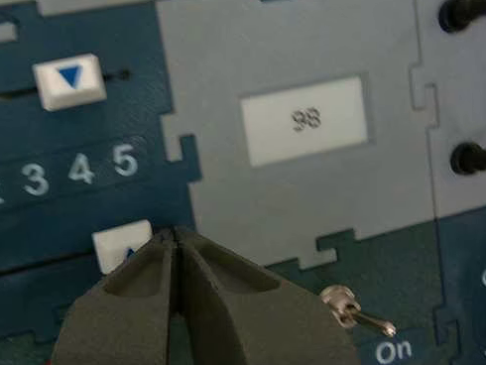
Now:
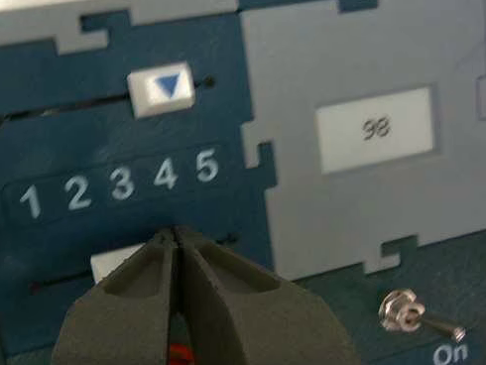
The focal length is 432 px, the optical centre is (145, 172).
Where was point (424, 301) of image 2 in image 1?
[361, 297]
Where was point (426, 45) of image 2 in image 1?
[355, 33]
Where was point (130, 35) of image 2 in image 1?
[40, 27]
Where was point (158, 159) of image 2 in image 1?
[72, 153]
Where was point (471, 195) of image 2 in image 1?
[409, 187]
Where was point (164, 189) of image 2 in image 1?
[81, 185]
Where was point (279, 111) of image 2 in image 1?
[200, 103]
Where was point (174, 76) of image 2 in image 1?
[81, 68]
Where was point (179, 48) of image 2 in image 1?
[92, 39]
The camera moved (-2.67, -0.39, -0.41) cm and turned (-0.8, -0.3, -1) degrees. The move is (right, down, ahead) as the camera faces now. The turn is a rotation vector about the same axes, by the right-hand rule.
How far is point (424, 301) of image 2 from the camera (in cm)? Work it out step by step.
Match in image 1: (361, 297)
Lens distortion: small
With the camera's turn undone = (361, 297) rotated by (0.8, 0.3, 1) degrees = (361, 295)
Shift in x = 361 - 424 = -63 px
Pixels from centre = 361 - 145 = 216 px
Depth = (focal length * move right - pixels from centre * move ahead) / shift = (432 * (-2.67) - 216 * (-0.41)) / (-63) = (-1153.44 - (-88.56)) / (-63) = -1064.88 / (-63) = 16.9 cm
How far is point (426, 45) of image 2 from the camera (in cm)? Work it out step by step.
Match in image 1: (355, 33)
Lens distortion: small
With the camera's turn undone = (355, 33) rotated by (0.8, 0.3, 1) degrees = (361, 30)
Shift in x = 361 - 426 = -65 px
Pixels from centre = 361 - 145 = 216 px
Depth = (focal length * move right - pixels from centre * move ahead) / shift = (432 * (-2.67) - 216 * (-0.41)) / (-65) = (-1153.44 - (-88.56)) / (-65) = -1064.88 / (-65) = 16.4 cm
